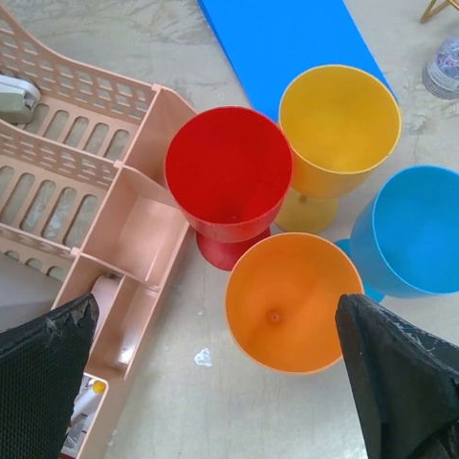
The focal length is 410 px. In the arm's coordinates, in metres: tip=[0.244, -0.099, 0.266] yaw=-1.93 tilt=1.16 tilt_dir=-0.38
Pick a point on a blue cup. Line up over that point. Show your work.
Blue cup: at (419, 248)
Where the gripper would land: (227, 329)
Offset right in the picture ~ 0.152 m
Offset up in the picture ~ 0.069 m
Picture right, in the arm's axes = (cos(yaw), sin(yaw)) = (cos(-1.93), sin(-1.93)) = (-0.352, -0.936)
Picture up, in the arm's axes = (-sin(yaw), cos(yaw)) = (0.936, -0.352)
Move = offset right * picture right + offset up * picture up = 0.152 * (-0.352, -0.936) + 0.069 * (0.936, -0.352) = (0.011, -0.167) m
Target = tip + move = (0.244, -0.099) + (0.011, -0.167) = (0.255, -0.266) m
Distance to move = sqrt(0.011**2 + (-0.167)**2) = 0.167 m
Lined up before the move (within 0.02 m)? 0.167 >= 0.02, so no
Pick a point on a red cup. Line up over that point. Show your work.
Red cup: at (228, 162)
Where the gripper would land: (227, 329)
Offset right in the picture ~ -0.002 m
Offset up in the picture ~ 0.130 m
Picture right, in the arm's axes = (cos(yaw), sin(yaw)) = (cos(-1.93), sin(-1.93)) = (-0.352, -0.936)
Picture up, in the arm's axes = (-sin(yaw), cos(yaw)) = (0.936, -0.352)
Move = offset right * picture right + offset up * picture up = -0.002 * (-0.352, -0.936) + 0.130 * (0.936, -0.352) = (0.122, -0.044) m
Target = tip + move = (0.244, -0.099) + (0.122, -0.044) = (0.366, -0.143) m
Distance to move = sqrt(0.122**2 + (-0.044)**2) = 0.130 m
Lined up before the move (within 0.02 m)? 0.130 >= 0.02, so no
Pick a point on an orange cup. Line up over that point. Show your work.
Orange cup: at (293, 274)
Where the gripper would land: (227, 329)
Offset right in the picture ~ 0.048 m
Offset up in the picture ~ 0.045 m
Picture right, in the arm's axes = (cos(yaw), sin(yaw)) = (cos(-1.93), sin(-1.93)) = (-0.352, -0.936)
Picture up, in the arm's axes = (-sin(yaw), cos(yaw)) = (0.936, -0.352)
Move = offset right * picture right + offset up * picture up = 0.048 * (-0.352, -0.936) + 0.045 * (0.936, -0.352) = (0.025, -0.061) m
Target = tip + move = (0.244, -0.099) + (0.025, -0.061) = (0.269, -0.160) m
Distance to move = sqrt(0.025**2 + (-0.061)**2) = 0.066 m
Lined up before the move (within 0.02 m)? 0.066 >= 0.02, so no
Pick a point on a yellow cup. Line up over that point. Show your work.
Yellow cup: at (340, 115)
Where the gripper would land: (227, 329)
Offset right in the picture ~ 0.088 m
Offset up in the picture ~ 0.170 m
Picture right, in the arm's axes = (cos(yaw), sin(yaw)) = (cos(-1.93), sin(-1.93)) = (-0.352, -0.936)
Picture up, in the arm's axes = (-sin(yaw), cos(yaw)) = (0.936, -0.352)
Move = offset right * picture right + offset up * picture up = 0.088 * (-0.352, -0.936) + 0.170 * (0.936, -0.352) = (0.128, -0.142) m
Target = tip + move = (0.244, -0.099) + (0.128, -0.142) = (0.372, -0.241) m
Distance to move = sqrt(0.128**2 + (-0.142)**2) = 0.191 m
Lined up before the move (within 0.02 m)? 0.191 >= 0.02, so no
